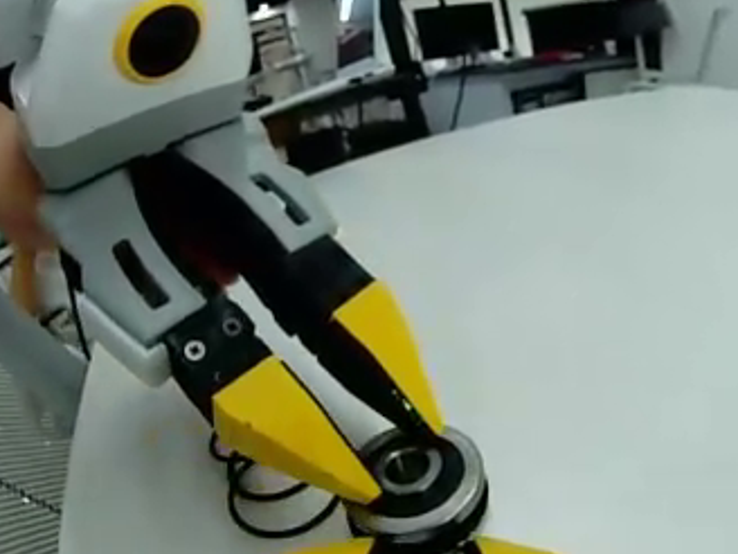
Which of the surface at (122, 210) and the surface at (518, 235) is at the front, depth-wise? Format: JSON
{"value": "surface at (122, 210)"}
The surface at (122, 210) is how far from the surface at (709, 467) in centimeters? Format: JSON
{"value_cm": 19.1}
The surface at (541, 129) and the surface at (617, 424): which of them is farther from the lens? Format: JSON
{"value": "surface at (541, 129)"}
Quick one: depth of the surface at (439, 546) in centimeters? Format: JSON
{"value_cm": 11.2}
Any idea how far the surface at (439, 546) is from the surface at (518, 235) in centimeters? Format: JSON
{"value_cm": 21.9}
